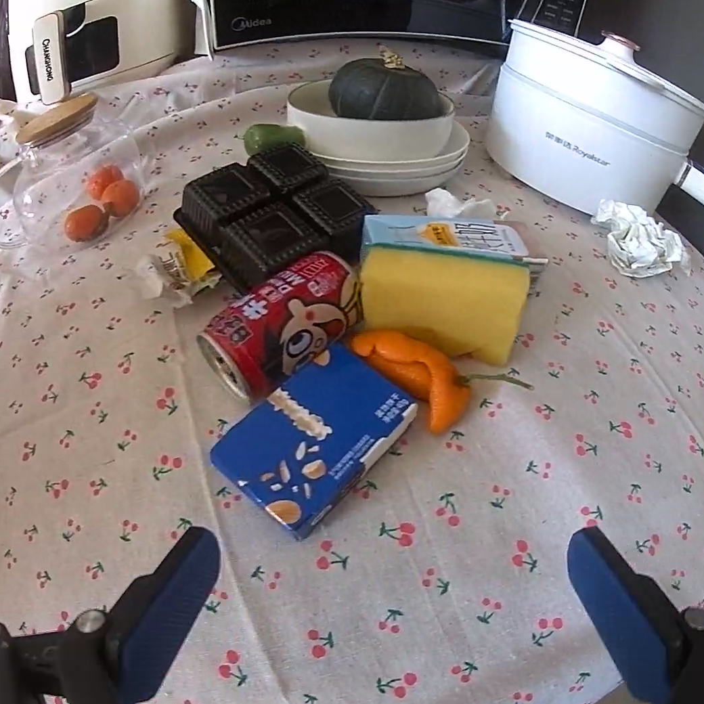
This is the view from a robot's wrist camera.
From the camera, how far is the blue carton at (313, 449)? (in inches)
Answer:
8 inches
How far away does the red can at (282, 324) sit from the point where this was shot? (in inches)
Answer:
8 inches
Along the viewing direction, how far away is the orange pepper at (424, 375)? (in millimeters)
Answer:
216 millimeters
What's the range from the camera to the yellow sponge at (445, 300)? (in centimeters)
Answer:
21 centimeters
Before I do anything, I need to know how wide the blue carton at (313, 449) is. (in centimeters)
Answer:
6 centimeters
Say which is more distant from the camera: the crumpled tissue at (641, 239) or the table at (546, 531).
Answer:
the crumpled tissue
